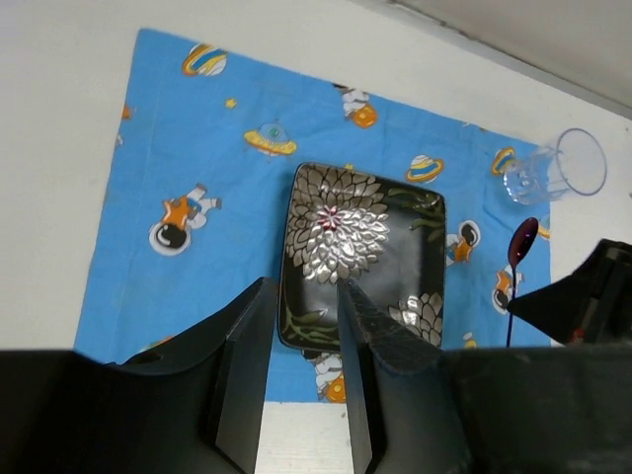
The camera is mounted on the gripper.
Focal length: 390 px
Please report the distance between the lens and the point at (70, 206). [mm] 347 mm
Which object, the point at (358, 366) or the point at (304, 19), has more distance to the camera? the point at (304, 19)
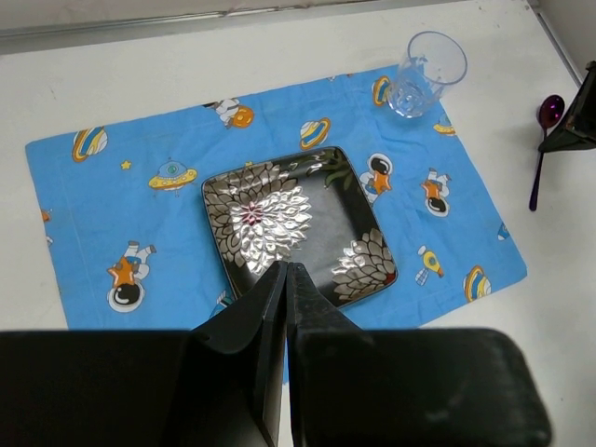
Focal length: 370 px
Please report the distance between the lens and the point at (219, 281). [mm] 416 mm
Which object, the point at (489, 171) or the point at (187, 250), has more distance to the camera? the point at (489, 171)
